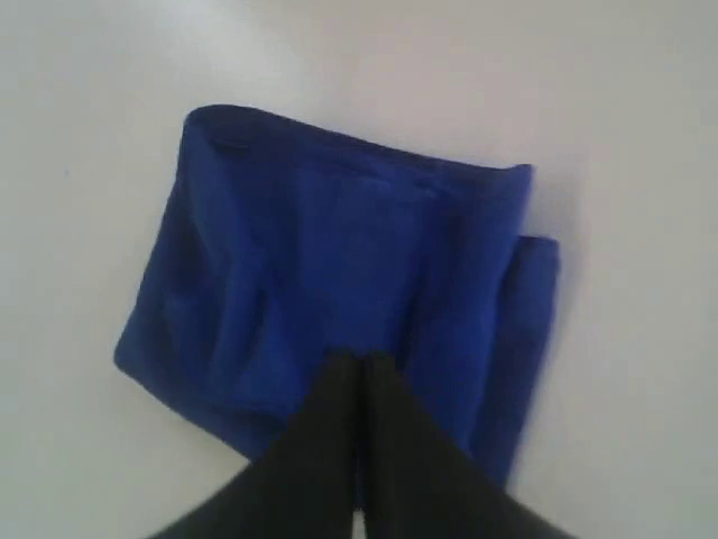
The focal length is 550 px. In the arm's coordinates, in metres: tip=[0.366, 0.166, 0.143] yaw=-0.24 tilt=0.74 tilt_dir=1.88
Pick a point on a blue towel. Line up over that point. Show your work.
Blue towel: pixel (310, 240)
Going straight down, the gripper lands at: (476, 395)
Offset right in the image ≈ -0.081 m
Offset up in the image ≈ 0.074 m
Image right, in the arm's axes = (cos(yaw), sin(yaw)) = (cos(-0.24), sin(-0.24)) = (0.971, -0.238)
Image up, in the arm's axes = (-sin(yaw), cos(yaw)) = (0.238, 0.971)
Move = offset right · image right + offset up · image up = -0.081 · (0.971, -0.238) + 0.074 · (0.238, 0.971) = (-0.061, 0.091) m
Goal = tip + move = (0.366, 0.166) + (-0.061, 0.091) = (0.305, 0.257) m
Distance to move = √((-0.061)² + 0.091²) = 0.110 m
Lined up before moving (within 0.02 m)? 0.110 ≥ 0.02, so no
